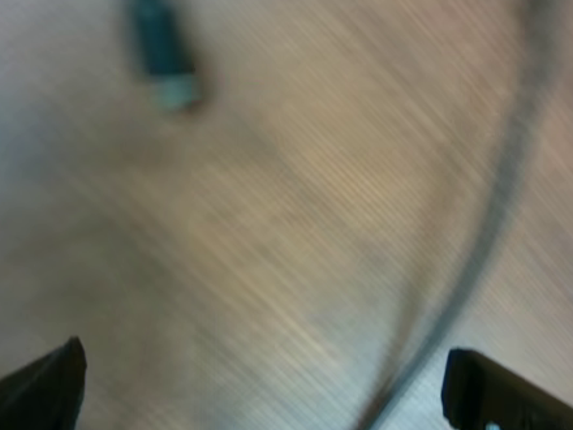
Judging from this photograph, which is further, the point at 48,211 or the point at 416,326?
the point at 416,326

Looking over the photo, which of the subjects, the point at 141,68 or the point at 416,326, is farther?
the point at 416,326

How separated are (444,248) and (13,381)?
0.15 metres

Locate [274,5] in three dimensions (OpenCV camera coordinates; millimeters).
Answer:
(-5, -74, 149)

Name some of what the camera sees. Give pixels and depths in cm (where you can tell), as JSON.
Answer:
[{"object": "plug", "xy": [160, 46], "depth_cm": 14.6}, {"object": "cord", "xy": [483, 228]}]

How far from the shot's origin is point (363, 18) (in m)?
0.15

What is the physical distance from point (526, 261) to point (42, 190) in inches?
7.55

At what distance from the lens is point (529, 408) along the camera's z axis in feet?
0.23

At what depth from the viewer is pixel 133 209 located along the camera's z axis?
0.15m

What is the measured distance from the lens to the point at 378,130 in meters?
0.16

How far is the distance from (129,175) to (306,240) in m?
0.07

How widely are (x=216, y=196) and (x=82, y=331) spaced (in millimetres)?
74

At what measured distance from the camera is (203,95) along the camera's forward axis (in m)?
0.15

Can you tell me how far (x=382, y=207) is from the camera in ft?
0.54

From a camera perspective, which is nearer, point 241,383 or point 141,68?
point 141,68

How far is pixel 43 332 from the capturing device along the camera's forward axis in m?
0.16

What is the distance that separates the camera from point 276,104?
0.508 ft

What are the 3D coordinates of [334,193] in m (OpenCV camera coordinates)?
(0.018, -0.008, 0.163)
